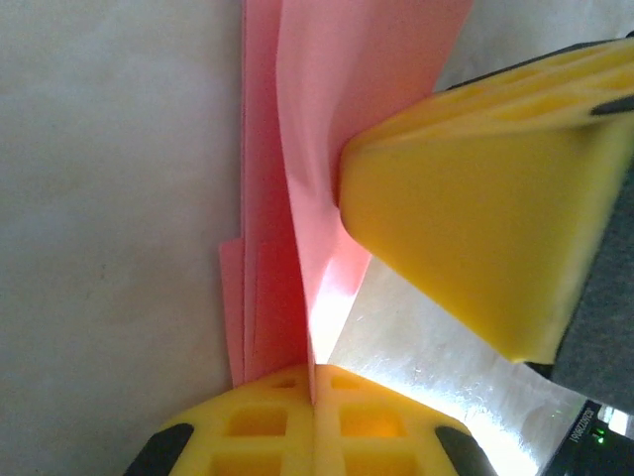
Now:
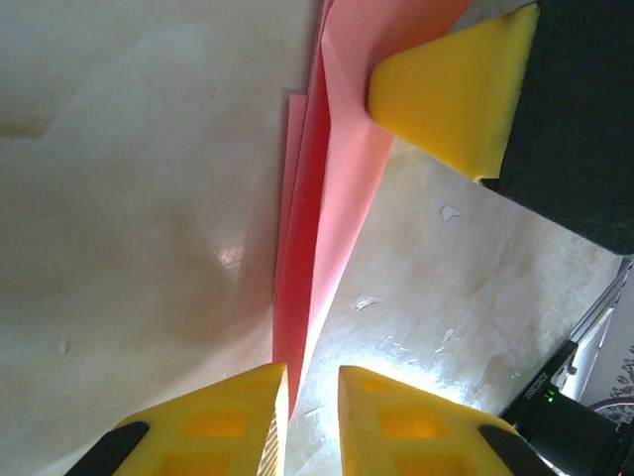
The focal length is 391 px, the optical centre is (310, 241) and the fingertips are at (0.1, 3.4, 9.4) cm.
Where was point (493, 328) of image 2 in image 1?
[524, 384]
